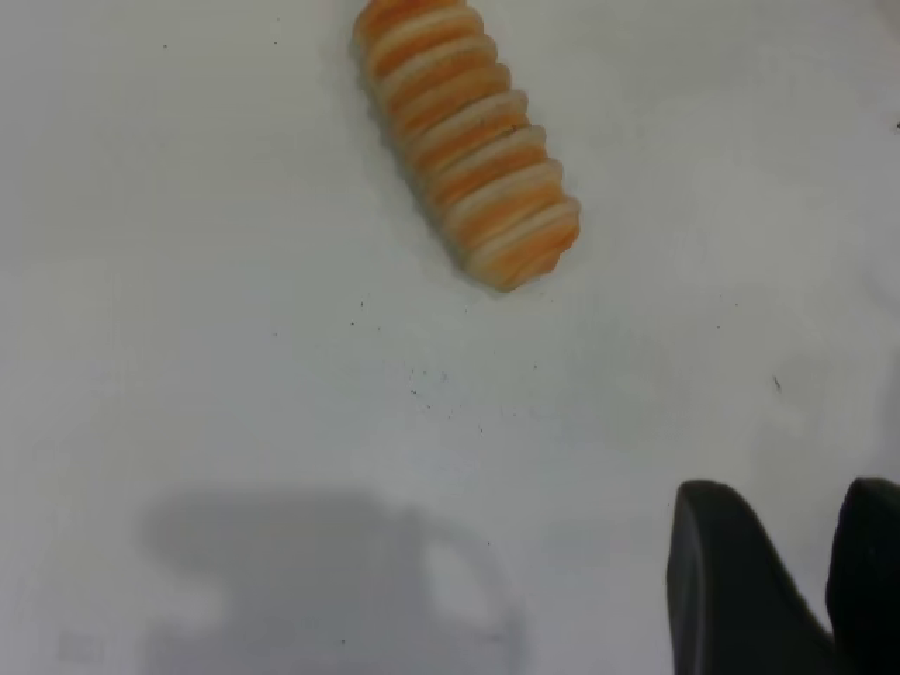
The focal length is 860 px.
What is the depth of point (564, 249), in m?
0.39
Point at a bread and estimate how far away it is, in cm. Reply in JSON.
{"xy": [473, 151], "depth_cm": 37.7}
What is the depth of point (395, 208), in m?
0.41
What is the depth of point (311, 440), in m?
0.38
